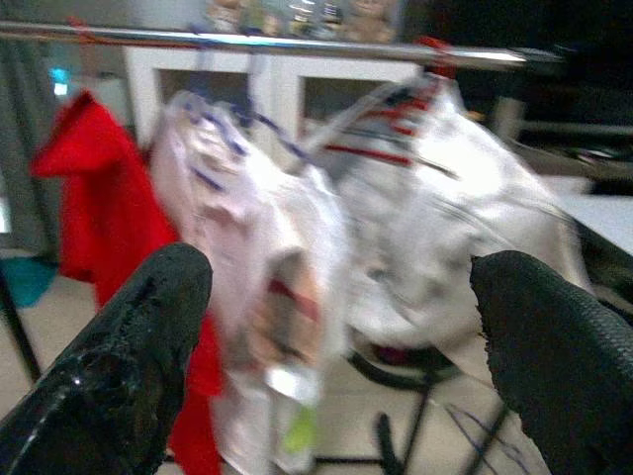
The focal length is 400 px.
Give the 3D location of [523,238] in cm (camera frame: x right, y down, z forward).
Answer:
(22.8, 0.6, 43.7)

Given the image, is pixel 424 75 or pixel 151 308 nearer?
pixel 151 308

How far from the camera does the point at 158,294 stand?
7.0cm

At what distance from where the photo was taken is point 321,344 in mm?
451

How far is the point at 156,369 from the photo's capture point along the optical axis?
0.225ft

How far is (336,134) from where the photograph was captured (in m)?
0.522

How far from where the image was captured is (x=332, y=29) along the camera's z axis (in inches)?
45.40

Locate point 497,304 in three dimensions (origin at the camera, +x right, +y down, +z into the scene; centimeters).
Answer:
(4.1, 1.6, 9.1)

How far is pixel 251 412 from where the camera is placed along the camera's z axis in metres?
0.554

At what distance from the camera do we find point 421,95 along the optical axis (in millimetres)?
472

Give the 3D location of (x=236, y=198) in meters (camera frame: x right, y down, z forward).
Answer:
(-0.084, -0.037, 0.427)

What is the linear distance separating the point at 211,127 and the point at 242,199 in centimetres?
11.0

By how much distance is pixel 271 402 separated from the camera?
0.549 meters

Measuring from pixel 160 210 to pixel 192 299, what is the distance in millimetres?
357

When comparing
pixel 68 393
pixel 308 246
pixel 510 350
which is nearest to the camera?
pixel 68 393

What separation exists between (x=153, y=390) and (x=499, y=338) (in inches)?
2.86

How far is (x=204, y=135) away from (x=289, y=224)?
0.171 m

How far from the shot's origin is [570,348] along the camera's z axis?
2.71 inches

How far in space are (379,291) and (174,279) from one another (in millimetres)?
449

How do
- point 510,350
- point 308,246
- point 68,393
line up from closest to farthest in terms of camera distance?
1. point 68,393
2. point 510,350
3. point 308,246

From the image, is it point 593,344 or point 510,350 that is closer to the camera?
point 593,344

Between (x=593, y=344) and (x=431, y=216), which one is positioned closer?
(x=593, y=344)

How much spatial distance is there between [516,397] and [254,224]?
1.141 ft
